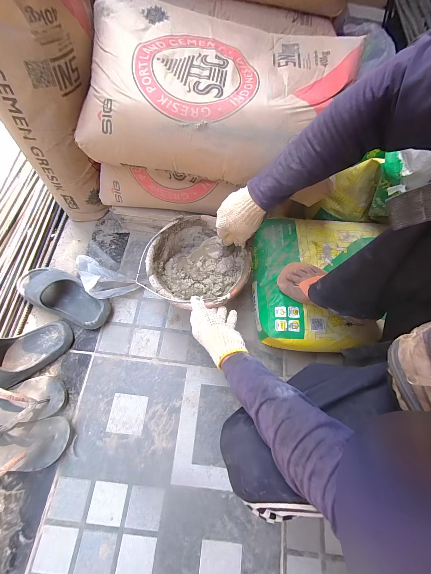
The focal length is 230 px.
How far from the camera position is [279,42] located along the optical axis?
0.542 metres

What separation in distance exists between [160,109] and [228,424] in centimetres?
56.6

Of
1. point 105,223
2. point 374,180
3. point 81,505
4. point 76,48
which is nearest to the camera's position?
point 76,48

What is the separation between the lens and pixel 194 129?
432mm

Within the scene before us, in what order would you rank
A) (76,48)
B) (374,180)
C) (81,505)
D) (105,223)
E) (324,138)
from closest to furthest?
(324,138)
(76,48)
(81,505)
(374,180)
(105,223)

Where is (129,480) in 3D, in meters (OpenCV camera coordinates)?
(-0.194, 0.436, 0.516)

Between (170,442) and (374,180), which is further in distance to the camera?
(374,180)

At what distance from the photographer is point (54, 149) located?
1.769 ft

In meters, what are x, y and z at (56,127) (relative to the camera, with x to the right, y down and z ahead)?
(-0.350, -0.353, 0.504)

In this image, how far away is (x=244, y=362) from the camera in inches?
13.46

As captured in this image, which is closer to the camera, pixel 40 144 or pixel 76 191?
pixel 40 144

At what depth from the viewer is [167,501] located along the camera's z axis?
1.658ft

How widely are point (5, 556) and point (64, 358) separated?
392 mm

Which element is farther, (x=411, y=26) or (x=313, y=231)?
(x=411, y=26)

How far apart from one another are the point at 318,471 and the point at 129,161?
23.55 inches

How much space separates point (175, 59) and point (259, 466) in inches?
28.37

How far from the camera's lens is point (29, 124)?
1.580ft

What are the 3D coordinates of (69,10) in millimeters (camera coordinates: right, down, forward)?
(-263, -500, 413)

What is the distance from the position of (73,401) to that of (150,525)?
1.054ft

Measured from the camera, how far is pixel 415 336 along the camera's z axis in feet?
0.877

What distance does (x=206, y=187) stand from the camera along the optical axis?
0.562 metres

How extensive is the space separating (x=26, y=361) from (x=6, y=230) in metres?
0.438

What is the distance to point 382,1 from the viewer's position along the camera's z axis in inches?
46.09
